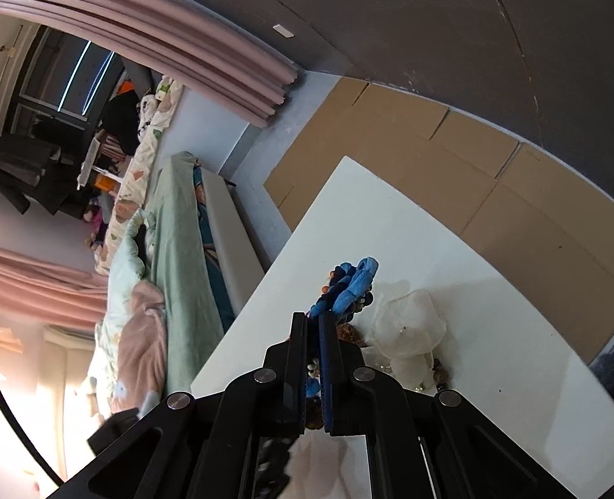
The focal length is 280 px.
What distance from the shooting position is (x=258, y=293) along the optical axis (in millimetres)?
335

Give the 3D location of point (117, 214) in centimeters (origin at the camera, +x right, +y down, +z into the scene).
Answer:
(-127.6, -23.6, 154.9)

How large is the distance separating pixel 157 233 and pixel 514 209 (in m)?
1.113

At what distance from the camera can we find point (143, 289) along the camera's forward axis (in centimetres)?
68.3

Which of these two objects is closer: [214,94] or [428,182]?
[428,182]

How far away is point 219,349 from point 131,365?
0.383 meters

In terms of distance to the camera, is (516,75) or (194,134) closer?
(516,75)

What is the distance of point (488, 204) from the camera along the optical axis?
1.799 ft

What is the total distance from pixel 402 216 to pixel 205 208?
106.2cm

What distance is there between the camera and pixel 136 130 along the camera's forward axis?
152.4 centimetres

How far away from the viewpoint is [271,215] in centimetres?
125.0

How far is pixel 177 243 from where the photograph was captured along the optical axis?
0.783 metres

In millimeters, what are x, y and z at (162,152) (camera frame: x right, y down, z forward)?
(-885, -589, 1467)

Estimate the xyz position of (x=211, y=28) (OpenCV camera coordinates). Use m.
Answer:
(-0.496, -1.139, 1.038)

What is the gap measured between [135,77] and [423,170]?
1830 mm

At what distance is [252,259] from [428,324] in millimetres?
881

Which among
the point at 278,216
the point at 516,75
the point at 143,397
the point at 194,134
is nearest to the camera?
the point at 516,75

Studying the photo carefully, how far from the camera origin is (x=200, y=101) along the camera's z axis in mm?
1389

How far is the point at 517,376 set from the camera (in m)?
0.114

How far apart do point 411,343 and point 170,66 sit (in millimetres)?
1533

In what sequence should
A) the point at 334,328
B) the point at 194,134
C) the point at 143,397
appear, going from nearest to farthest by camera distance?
the point at 334,328 < the point at 143,397 < the point at 194,134

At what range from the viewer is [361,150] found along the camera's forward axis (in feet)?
3.049
